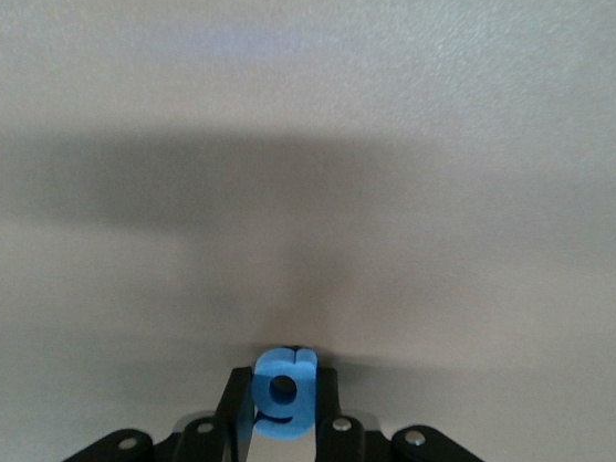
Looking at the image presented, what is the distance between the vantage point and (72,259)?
0.153 metres

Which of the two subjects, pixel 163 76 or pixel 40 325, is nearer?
pixel 163 76

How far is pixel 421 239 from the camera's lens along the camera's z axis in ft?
0.473

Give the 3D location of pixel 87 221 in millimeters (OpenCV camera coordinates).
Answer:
(-77, -3, 149)

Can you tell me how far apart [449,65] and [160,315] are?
0.130 meters

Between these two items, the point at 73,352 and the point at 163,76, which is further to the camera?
the point at 73,352

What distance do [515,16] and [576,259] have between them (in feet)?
0.266

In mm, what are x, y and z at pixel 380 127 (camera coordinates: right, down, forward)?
(23, -33, 135)

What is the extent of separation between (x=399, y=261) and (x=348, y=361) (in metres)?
0.043

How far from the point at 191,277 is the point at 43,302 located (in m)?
0.058

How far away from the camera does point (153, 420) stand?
17.0 cm

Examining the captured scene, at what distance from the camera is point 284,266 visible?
0.149 metres

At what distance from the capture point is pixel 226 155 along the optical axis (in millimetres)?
140

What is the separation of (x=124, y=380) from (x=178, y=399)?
0.88 inches

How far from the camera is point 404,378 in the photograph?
0.159m

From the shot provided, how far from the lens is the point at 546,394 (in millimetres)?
158

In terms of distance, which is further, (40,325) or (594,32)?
(40,325)

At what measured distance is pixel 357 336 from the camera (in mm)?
155

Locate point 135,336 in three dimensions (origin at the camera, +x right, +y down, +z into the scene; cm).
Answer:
(-6.5, 4.0, 16.0)

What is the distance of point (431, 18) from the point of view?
126mm

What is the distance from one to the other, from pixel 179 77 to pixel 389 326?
11.0 centimetres
